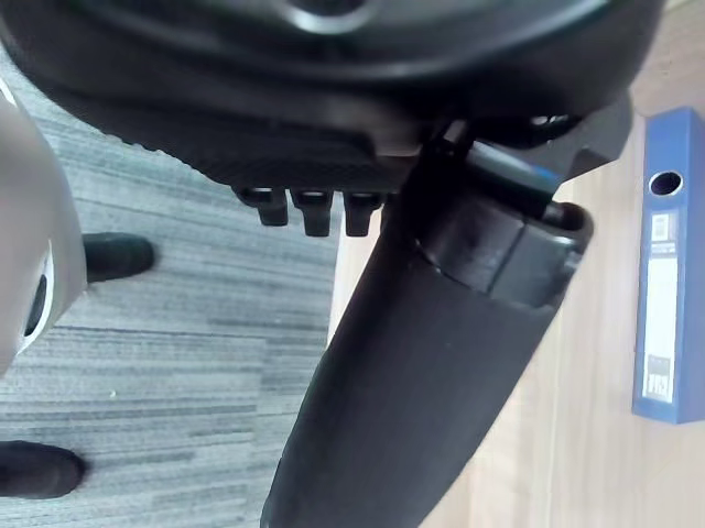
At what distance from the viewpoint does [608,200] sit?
0.300 m

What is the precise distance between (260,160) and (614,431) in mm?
377

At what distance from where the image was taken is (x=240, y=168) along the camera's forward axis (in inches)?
2.83

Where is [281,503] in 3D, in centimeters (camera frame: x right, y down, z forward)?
(-2.0, 5.2, 7.8)

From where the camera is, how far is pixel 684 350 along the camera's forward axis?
0.955ft

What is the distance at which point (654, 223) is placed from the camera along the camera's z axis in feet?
1.052

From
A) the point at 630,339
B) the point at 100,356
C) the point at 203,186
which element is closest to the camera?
the point at 630,339

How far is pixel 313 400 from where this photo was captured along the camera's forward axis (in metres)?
0.064

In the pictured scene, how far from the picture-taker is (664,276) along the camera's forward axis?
30.9 centimetres

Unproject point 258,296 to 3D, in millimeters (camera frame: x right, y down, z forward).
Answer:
(-197, 27, 598)

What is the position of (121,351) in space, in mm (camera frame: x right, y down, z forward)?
(-371, 106, 502)

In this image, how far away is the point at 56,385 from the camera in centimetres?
46.5

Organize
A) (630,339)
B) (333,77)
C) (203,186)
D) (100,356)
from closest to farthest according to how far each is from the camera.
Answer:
(333,77), (630,339), (100,356), (203,186)

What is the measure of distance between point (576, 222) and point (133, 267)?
1.940 feet

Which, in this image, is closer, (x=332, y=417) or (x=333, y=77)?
(x=333, y=77)

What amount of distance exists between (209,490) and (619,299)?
2.128 feet

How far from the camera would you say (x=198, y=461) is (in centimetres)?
54.8

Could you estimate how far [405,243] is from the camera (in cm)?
5.1

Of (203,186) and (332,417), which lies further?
(203,186)

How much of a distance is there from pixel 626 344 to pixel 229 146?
382 mm

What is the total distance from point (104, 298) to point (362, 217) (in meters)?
0.537

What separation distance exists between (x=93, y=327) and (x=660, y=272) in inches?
27.81

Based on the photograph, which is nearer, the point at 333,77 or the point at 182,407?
the point at 333,77
